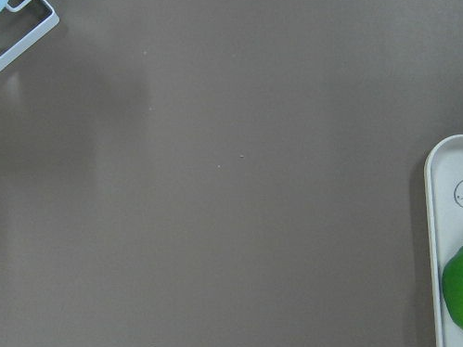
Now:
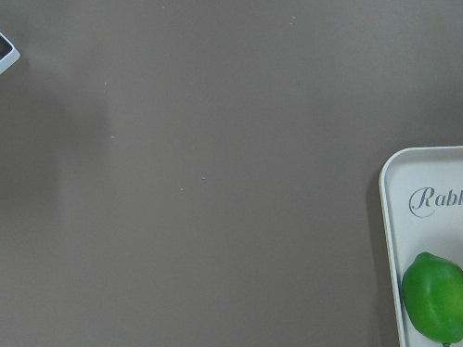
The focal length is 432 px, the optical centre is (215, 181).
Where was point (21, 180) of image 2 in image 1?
[57, 148]
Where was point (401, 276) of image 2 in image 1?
[442, 267]
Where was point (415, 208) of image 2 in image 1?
[460, 198]
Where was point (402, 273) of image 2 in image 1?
[443, 264]
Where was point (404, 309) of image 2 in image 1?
[443, 302]
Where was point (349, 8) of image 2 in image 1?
out of view
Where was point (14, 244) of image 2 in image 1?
[48, 212]
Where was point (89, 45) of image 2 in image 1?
[130, 13]
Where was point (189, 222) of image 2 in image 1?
[225, 199]
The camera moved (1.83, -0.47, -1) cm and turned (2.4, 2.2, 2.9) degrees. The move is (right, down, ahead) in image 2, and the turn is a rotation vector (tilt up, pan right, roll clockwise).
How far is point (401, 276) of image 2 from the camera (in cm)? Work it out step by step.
In image 1: (442, 267)
Lens distortion: small
With the camera's turn undone = (442, 267) rotated by (-2.4, -2.2, -2.9) degrees = (428, 273)
Shift in x = 428 - 401 = 27 px
Pixels from centre = 428 - 215 = 213 px
Depth = (focal length * move right - pixels from centre * move ahead) / shift = (432 * 1.83 - 213 * (-1)) / 27 = (790.56 - (-213)) / 27 = 1003.56 / 27 = 37.2 cm
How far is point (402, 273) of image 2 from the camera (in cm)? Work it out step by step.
In image 1: (443, 264)
Lens distortion: small
With the camera's turn undone = (443, 264) rotated by (-2.4, -2.2, -2.9) degrees = (428, 270)
Shift in x = 428 - 402 = 26 px
Pixels from centre = 428 - 215 = 213 px
Depth = (focal length * move right - pixels from centre * move ahead) / shift = (432 * 1.83 - 213 * (-1)) / 26 = (790.56 - (-213)) / 26 = 1003.56 / 26 = 38.6 cm
